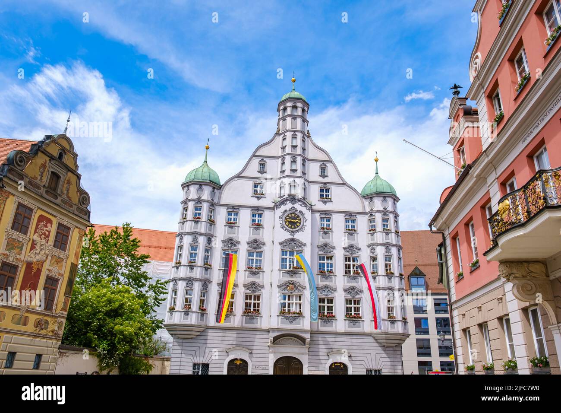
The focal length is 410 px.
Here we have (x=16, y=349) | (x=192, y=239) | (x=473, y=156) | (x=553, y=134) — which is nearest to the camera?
(x=553, y=134)

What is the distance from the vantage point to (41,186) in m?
24.4

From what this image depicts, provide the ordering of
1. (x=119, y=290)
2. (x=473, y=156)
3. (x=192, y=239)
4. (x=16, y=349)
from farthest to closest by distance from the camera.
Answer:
(x=192, y=239) > (x=119, y=290) > (x=16, y=349) > (x=473, y=156)

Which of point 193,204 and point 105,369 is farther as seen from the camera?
point 193,204

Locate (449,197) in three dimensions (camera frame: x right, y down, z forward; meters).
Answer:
(7.49, -0.41, 18.33)

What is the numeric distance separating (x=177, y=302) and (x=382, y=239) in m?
20.8

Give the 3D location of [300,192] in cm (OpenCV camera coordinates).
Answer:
(203, -141, 4262)

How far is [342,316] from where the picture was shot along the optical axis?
38.9 metres

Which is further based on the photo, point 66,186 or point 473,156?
point 66,186

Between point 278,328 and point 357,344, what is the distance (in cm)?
748

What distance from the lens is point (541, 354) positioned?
11547 millimetres

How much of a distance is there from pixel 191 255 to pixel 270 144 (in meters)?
15.1

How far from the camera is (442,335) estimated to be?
54.5 meters

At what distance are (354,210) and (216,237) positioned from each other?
47.6 ft

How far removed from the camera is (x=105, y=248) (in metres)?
36.6

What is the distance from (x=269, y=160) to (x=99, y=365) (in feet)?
83.5

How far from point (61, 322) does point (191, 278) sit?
14.0m

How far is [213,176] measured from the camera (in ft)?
143

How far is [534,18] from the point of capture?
11.6 meters

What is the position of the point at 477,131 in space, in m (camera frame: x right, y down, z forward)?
(8.41, -3.18, 17.59)

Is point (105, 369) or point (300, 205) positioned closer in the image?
point (105, 369)

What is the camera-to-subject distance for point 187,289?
38125 mm

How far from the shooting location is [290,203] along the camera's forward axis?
41.8 m
